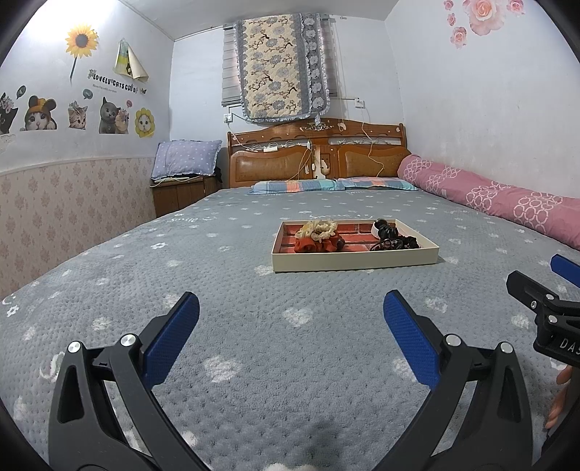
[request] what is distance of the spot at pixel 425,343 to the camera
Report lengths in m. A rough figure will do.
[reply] 0.07
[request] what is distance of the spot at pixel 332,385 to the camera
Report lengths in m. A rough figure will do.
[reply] 0.16
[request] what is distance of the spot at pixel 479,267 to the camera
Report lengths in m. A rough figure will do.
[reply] 0.32
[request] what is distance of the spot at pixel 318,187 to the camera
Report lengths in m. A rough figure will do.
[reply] 1.60
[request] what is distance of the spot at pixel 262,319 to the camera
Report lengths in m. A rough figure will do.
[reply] 0.27
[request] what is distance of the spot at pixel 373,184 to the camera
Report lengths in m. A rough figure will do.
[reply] 1.61
